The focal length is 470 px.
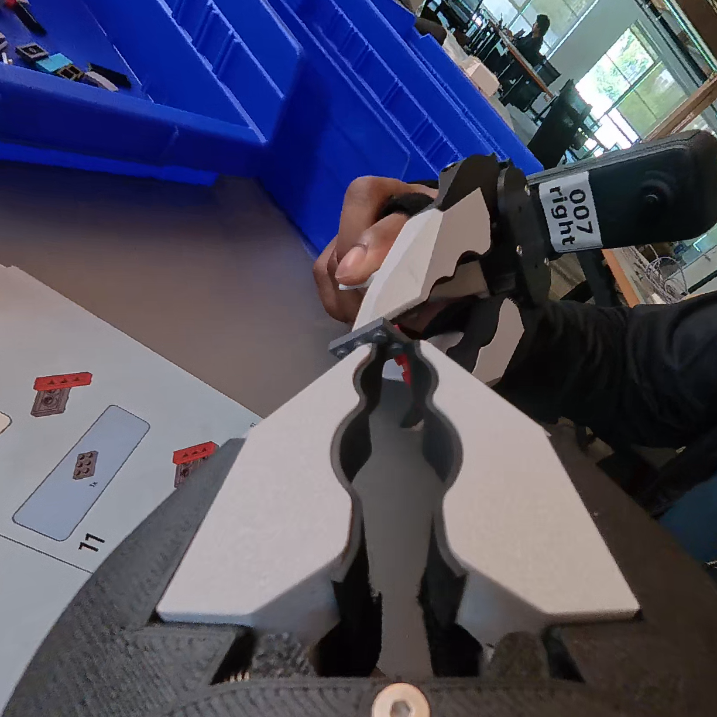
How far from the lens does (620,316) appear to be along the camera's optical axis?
423 millimetres

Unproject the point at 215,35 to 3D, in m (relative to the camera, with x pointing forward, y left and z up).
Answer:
(0.311, 0.084, 0.192)

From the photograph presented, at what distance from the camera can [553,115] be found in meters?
2.562

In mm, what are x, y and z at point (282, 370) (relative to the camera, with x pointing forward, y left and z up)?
(269, 41, -8)

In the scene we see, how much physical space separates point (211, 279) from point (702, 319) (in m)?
0.376

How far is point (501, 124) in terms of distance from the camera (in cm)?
62.8

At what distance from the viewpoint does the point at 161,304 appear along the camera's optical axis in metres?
0.248

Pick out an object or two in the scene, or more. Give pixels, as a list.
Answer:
- red plate (402, 365)
- small dark grey plate (357, 343)

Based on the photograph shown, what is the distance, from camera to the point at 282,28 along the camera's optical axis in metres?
0.286

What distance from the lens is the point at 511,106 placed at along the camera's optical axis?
16.197ft

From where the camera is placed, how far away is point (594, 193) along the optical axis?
0.231m

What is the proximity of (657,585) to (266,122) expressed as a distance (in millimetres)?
313

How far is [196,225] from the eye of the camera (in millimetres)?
301

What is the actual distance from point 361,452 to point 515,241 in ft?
0.530
